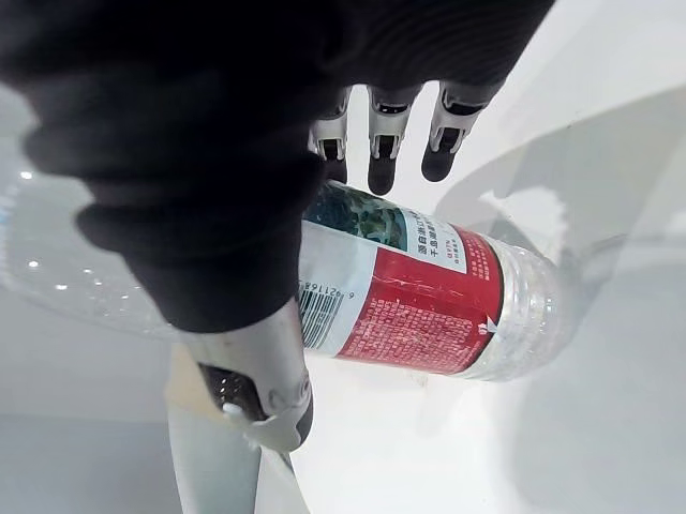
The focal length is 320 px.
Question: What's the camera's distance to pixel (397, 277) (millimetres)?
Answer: 100 mm

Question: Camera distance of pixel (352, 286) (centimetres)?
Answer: 9.4 cm

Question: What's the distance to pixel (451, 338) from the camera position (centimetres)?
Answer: 10.9 cm

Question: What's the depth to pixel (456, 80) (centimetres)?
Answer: 7.3 cm

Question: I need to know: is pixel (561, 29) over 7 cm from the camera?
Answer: Yes

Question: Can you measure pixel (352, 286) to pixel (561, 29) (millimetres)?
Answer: 167 mm

